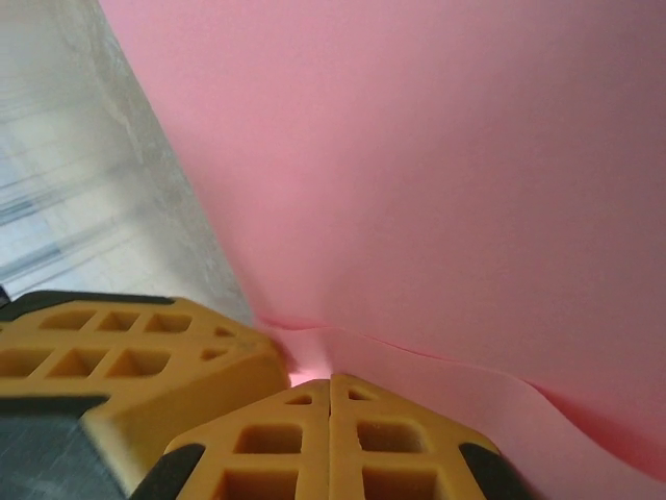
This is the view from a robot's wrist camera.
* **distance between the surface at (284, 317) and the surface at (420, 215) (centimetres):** 5
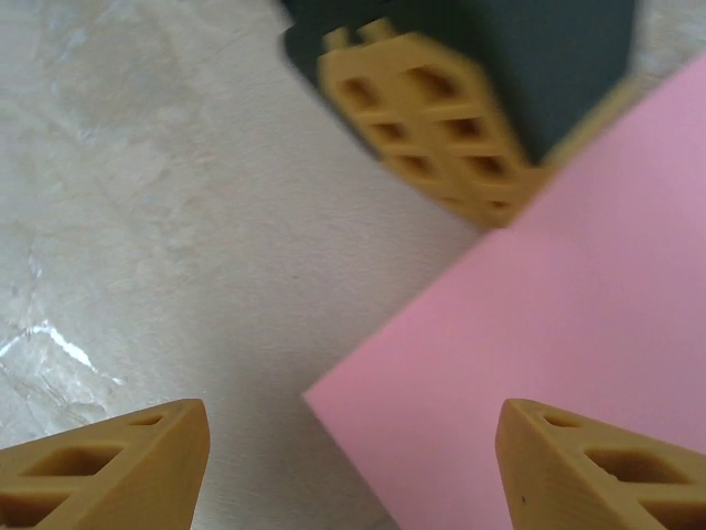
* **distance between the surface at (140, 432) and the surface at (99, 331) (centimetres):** 7
